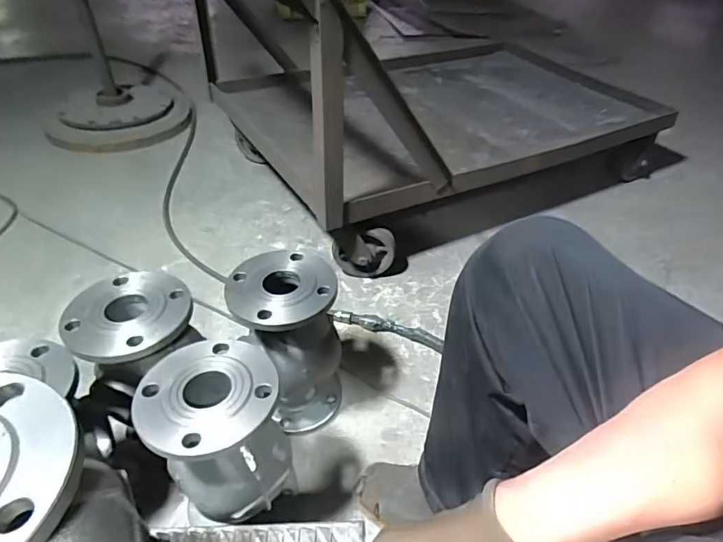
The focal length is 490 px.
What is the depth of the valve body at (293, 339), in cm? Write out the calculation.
Opposite edges: (254, 256), (329, 422)
True size ~ 29.0 cm
Size in the image = sqrt((329 - 254)**2 + (422 - 256)**2) = 182 px
Depth = focal length * true size / size in the image = 490 * 29.0 / 182 = 78.1 cm
